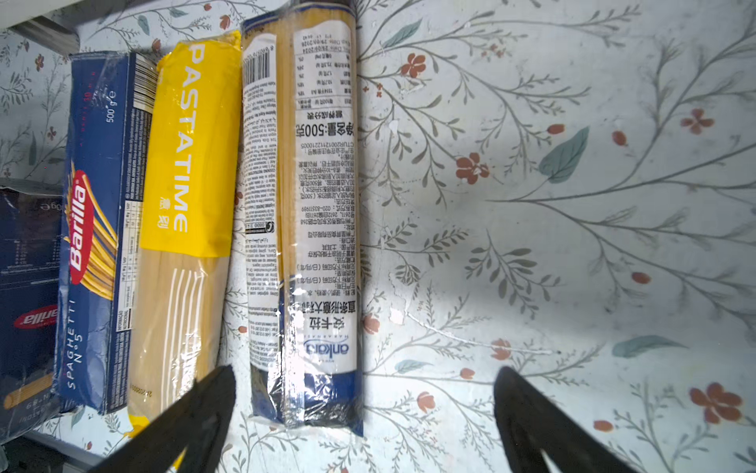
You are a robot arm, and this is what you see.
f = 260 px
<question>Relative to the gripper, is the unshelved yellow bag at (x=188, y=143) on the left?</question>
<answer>yep</answer>
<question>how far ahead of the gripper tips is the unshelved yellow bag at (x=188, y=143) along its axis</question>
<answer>about 13.7 centimetres</answer>
